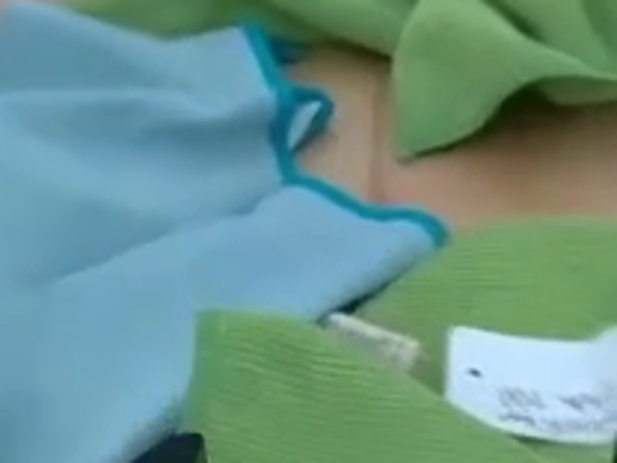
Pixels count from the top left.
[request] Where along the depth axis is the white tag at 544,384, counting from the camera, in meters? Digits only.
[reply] 0.241
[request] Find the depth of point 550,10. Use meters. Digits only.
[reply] 0.354
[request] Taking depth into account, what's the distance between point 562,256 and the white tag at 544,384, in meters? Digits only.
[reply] 0.045
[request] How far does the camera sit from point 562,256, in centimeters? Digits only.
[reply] 27.1
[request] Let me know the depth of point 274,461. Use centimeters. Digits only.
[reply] 20.7
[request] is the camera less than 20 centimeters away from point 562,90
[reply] nope
